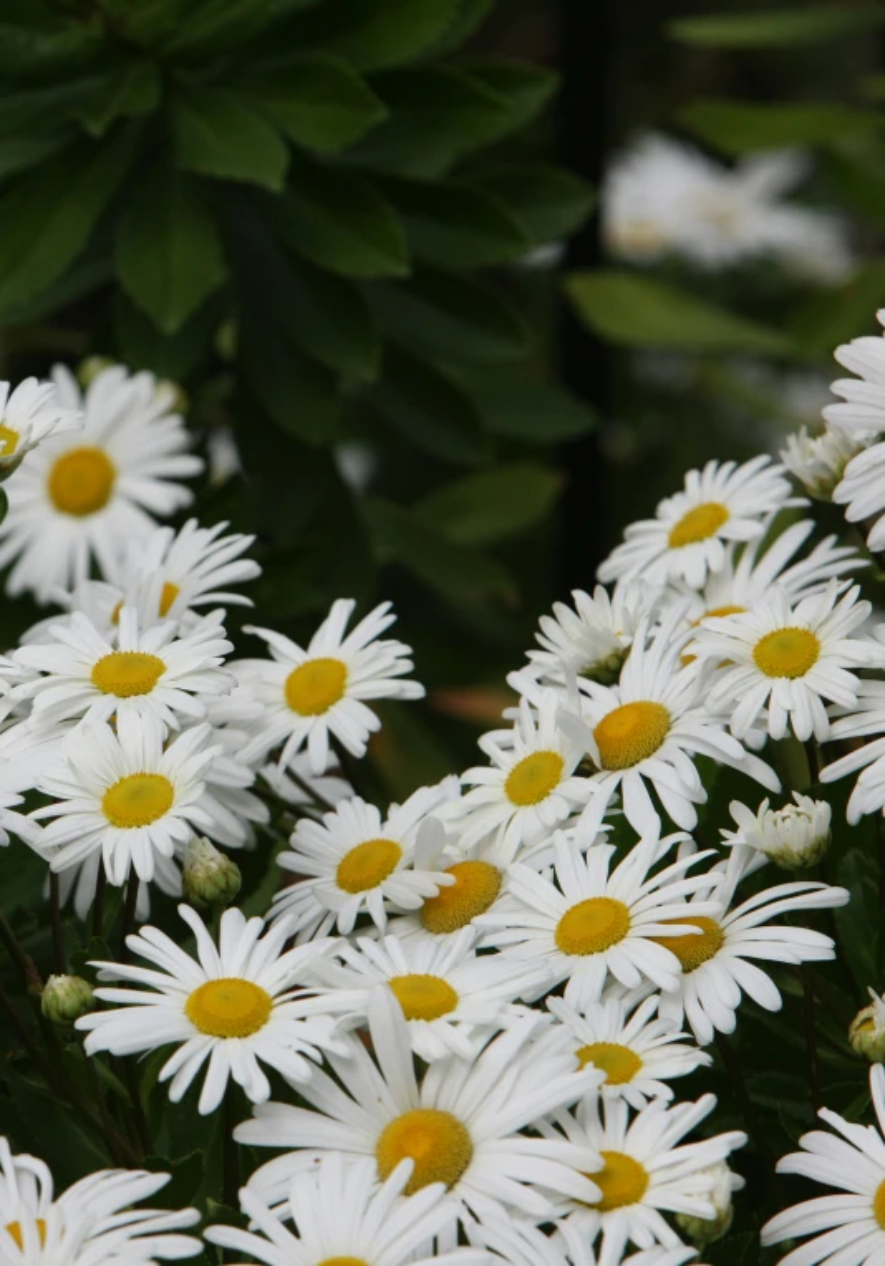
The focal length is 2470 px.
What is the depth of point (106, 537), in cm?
69.9
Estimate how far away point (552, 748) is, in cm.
51.7
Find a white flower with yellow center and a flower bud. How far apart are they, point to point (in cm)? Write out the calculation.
White flower with yellow center: pixel (436, 1119), depth ≈ 44.6 cm
Flower bud: pixel (784, 831), depth ≈ 47.8 cm
Offset across the image ≈ 8.4 cm
Depth offset = 47.8 − 44.6 = 3.2 cm
Total distance = √(offset across the image² + depth offset²) = √(8.4² + 3.2²) = 9.0 cm
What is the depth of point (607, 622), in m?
0.546
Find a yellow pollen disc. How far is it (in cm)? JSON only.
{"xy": [425, 1147], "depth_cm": 43.8}
